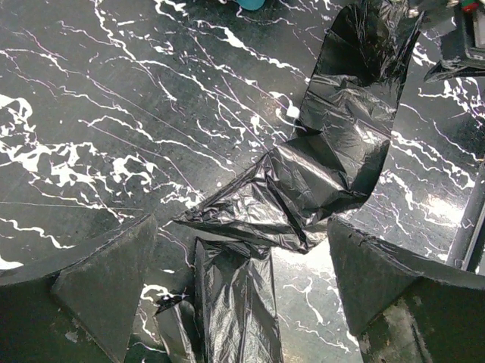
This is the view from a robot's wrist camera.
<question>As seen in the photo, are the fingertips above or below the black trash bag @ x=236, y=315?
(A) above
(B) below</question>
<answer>A</answer>
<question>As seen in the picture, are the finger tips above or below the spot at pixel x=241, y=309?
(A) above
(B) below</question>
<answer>A</answer>
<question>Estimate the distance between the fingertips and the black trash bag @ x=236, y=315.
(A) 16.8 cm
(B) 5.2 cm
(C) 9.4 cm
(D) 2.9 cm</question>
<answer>A</answer>
